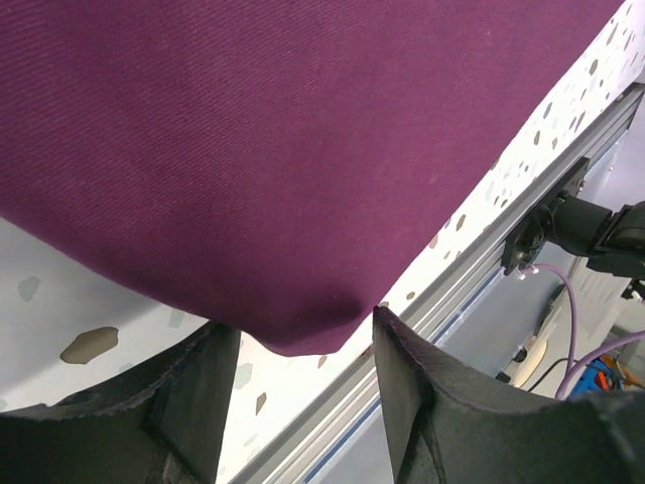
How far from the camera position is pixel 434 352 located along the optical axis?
0.319ft

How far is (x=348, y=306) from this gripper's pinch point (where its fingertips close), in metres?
0.017

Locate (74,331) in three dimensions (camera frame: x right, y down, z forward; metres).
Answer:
(-0.088, 0.030, 0.134)

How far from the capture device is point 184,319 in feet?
0.548

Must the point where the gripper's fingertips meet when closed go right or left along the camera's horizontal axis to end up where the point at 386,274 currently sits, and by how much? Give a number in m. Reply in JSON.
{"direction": "right", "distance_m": 0.032}

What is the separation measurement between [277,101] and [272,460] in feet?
0.901

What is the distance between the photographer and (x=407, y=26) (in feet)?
0.348

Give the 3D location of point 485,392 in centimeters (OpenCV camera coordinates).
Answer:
(2.8, 2.7, 7.1)

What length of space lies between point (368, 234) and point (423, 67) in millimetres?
57

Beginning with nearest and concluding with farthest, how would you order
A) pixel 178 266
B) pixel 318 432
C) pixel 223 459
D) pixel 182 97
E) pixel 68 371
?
pixel 182 97, pixel 178 266, pixel 68 371, pixel 223 459, pixel 318 432

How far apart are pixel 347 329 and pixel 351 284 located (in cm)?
2.5

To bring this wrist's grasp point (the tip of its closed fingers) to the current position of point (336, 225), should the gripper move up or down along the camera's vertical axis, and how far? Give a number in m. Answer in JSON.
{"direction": "up", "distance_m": 0.031}

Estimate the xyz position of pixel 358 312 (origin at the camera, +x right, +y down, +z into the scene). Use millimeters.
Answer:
(12, 27, 161)

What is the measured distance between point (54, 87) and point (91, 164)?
15mm

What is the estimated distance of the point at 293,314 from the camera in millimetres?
138

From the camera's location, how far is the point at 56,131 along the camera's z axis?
70mm

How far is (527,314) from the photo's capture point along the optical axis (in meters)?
0.784

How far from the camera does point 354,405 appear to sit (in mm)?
347

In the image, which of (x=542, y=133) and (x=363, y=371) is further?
(x=542, y=133)

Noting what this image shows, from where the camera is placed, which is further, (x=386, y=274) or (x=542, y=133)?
(x=542, y=133)

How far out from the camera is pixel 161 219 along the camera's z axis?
90 millimetres

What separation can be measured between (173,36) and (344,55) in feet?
0.138

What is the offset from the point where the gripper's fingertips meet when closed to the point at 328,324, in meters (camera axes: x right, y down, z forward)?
(0.008, 0.006, 0.005)

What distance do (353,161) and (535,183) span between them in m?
0.391

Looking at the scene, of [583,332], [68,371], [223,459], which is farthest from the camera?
[583,332]

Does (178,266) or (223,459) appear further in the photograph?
(223,459)

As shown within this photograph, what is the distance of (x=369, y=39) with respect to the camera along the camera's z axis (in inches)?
3.96
